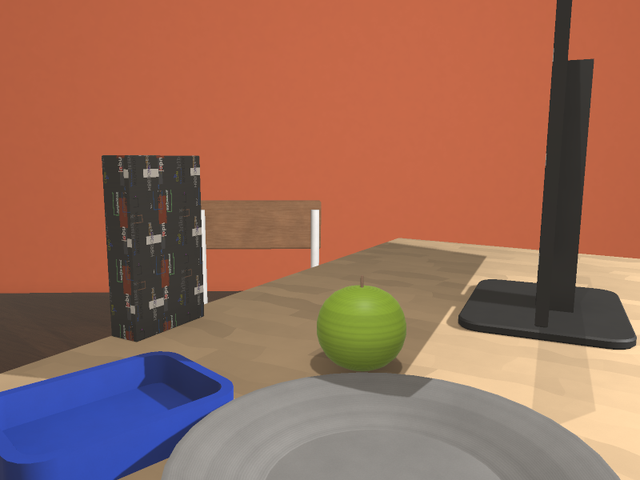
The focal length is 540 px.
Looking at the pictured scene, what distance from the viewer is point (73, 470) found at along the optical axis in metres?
0.282

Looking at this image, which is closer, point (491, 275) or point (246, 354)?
point (246, 354)

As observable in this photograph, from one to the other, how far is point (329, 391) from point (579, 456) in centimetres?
15.9

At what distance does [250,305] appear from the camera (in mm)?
651

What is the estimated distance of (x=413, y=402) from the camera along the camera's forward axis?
36.7 cm

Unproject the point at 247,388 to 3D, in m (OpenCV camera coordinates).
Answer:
(-0.057, 0.116, 0.419)

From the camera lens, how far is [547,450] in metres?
0.304

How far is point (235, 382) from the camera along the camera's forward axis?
42.9 centimetres

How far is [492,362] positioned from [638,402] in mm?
115

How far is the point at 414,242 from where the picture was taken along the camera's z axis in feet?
3.695

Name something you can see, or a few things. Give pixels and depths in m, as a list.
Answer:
- box (153, 242): 0.528 m
- monitor (518, 299): 0.646 m

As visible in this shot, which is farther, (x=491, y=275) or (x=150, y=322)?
(x=491, y=275)

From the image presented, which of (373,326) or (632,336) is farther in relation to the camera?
(632,336)

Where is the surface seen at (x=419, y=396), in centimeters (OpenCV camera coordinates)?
(6.9, 10.8, 37.1)

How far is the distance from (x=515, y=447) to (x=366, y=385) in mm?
108

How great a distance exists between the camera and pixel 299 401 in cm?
36.3

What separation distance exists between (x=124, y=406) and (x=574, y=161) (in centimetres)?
49.5

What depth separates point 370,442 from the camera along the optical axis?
1.096ft
